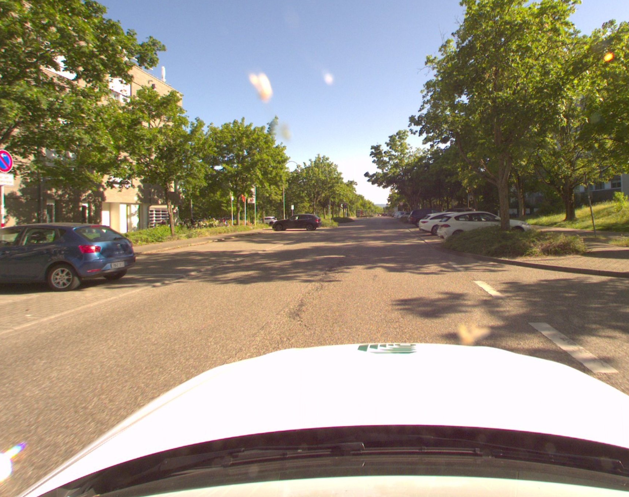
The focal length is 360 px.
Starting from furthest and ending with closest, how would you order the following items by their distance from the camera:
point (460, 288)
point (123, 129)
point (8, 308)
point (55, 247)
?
1. point (123, 129)
2. point (55, 247)
3. point (8, 308)
4. point (460, 288)

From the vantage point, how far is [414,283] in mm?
7480

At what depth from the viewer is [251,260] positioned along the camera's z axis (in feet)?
43.9

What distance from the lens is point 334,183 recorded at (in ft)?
198

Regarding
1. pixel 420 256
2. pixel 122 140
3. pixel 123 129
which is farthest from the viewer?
pixel 122 140

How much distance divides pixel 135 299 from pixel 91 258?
5.84 feet

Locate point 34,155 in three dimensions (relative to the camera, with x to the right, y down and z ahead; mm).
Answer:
(-8531, -2963, 12804)

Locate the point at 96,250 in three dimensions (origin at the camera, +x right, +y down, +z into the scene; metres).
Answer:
(-4.67, -0.02, 9.03)

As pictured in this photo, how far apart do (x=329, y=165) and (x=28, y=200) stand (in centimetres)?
4435

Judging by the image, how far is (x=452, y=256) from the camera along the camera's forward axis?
11.9 meters

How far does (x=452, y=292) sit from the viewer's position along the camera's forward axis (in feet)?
21.5

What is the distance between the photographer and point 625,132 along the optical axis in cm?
972

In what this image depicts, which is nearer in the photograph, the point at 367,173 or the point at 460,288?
the point at 460,288

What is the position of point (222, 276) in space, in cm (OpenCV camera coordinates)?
(-225, 67, 1004)

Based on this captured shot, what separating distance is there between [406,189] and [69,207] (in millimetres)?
43547

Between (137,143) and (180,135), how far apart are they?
18.4ft

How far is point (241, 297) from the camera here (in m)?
7.19

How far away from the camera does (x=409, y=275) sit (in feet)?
28.0

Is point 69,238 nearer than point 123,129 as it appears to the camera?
Yes

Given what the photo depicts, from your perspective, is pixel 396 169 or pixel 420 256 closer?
pixel 420 256

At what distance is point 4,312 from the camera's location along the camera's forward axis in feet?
23.2

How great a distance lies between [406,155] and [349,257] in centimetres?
3674

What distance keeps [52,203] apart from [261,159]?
11955mm
